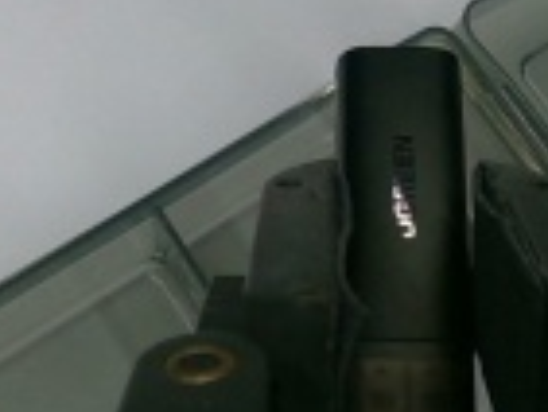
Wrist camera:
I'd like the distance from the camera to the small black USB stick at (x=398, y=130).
approx. 97 mm
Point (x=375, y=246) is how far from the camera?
approx. 93 mm
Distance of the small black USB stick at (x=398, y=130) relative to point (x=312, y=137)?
approx. 96 mm
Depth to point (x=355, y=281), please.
approx. 92 mm
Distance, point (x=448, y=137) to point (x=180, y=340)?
approx. 41 mm
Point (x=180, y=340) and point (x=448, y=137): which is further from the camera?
point (x=448, y=137)
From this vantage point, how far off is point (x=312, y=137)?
approx. 192 mm
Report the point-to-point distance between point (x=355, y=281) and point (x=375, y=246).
approx. 5 mm
